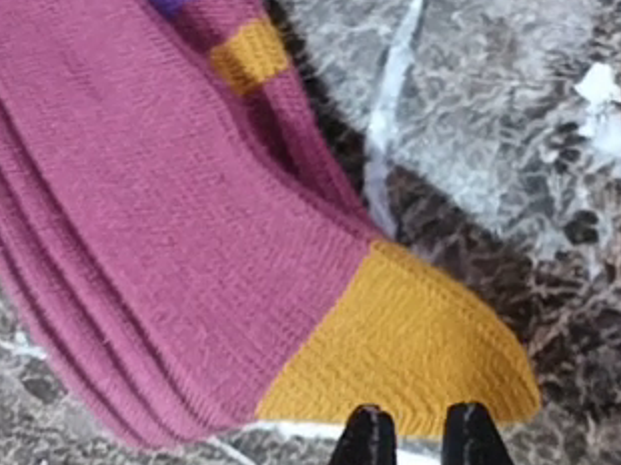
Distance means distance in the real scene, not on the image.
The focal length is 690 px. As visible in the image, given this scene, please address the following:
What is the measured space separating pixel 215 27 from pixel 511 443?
3.56 inches

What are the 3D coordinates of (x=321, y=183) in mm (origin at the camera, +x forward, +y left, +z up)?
(112, -2, 8)

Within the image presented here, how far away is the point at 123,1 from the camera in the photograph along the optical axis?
0.113m

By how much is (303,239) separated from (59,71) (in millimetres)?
58

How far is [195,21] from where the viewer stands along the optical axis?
0.115 metres

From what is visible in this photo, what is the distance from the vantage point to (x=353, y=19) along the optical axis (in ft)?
0.357

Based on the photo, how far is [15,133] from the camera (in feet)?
0.436

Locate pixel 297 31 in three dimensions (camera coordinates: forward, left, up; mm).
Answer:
(114, 3, 34)

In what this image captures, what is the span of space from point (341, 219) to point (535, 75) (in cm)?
3.7

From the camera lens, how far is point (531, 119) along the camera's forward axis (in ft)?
0.329

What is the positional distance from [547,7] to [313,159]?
45 mm

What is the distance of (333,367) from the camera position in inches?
4.43

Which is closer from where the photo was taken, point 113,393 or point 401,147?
point 401,147

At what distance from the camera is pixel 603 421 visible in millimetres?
108

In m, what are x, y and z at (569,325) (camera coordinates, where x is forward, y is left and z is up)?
(0.106, -0.042, -0.016)

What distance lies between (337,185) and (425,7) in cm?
3.2

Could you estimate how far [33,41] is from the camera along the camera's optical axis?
12.4 cm

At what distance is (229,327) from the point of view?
11.8 centimetres

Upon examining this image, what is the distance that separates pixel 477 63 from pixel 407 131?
16mm

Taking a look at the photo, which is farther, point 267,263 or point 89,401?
point 89,401

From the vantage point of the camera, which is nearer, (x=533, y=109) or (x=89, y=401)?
(x=533, y=109)
